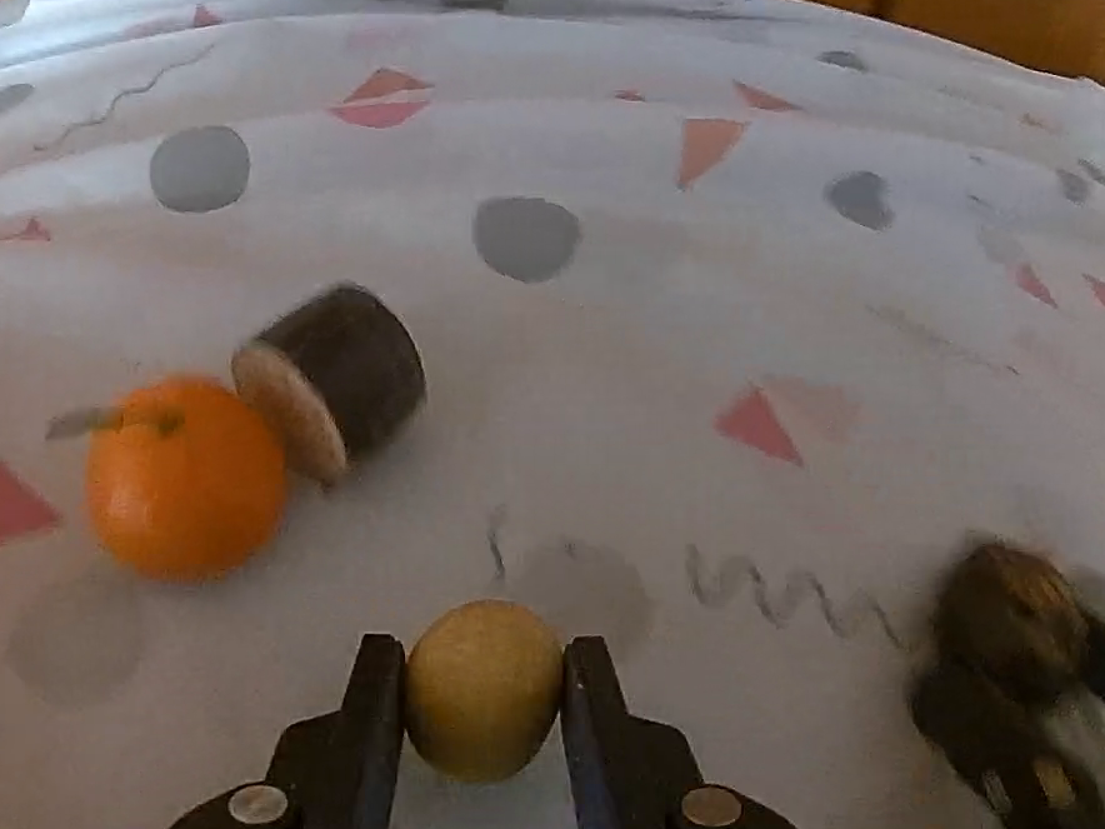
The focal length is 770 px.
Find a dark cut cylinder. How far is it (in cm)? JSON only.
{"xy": [335, 376], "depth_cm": 14.7}
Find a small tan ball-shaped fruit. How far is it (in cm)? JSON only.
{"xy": [481, 687], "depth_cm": 10.6}
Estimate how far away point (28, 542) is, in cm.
14.6
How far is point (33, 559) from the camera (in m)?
0.143
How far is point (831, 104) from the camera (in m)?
0.294
